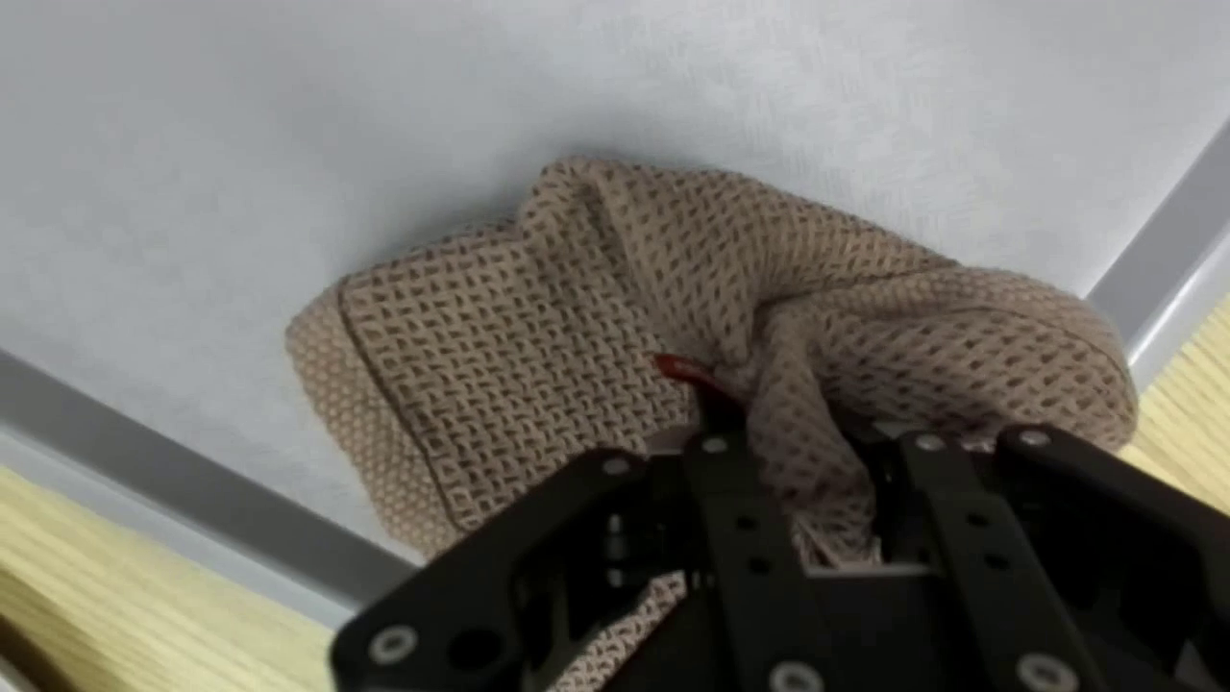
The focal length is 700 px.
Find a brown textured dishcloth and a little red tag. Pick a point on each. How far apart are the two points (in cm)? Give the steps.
Brown textured dishcloth: at (538, 365), depth ≈ 16.9 cm
Little red tag: at (687, 369), depth ≈ 15.0 cm
Difference across the image ≈ 3.4 cm
Depth difference = 16.9 - 15.0 = 1.9 cm
Distance = √(difference across the image² + depth difference²) = √(3.4² + 1.9²) = 3.9 cm
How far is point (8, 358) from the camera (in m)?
0.20
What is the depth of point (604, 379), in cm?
16.9
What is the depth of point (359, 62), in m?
0.18
